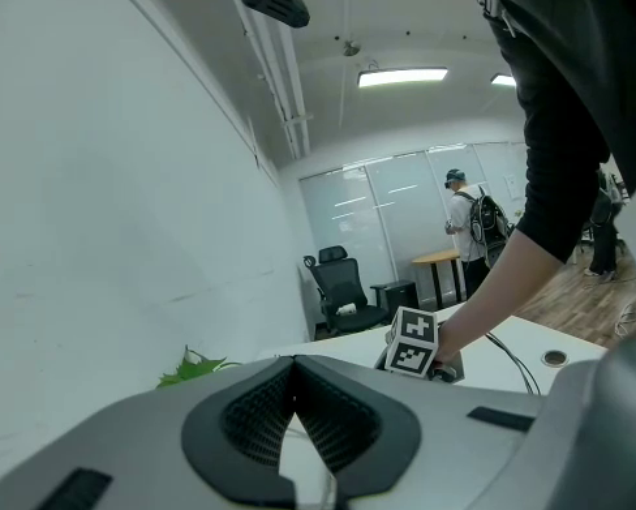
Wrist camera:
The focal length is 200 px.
Does the camera see the surface at (154, 348) from a shorter distance than the surface at (441, 291)? (yes/no)
Yes.
What's the depth of the surface at (387, 211) in this frame in m?
3.096 m.
depth of the surface at (351, 253) relative to the surface at (248, 331), how much more
In m, please.
2.371 m.
